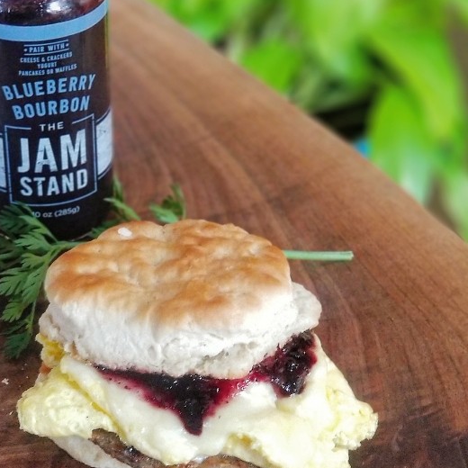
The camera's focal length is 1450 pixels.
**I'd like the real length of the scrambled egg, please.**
11.0 cm.

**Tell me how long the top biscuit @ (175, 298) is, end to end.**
8.4 cm.

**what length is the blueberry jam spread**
6.5 cm.

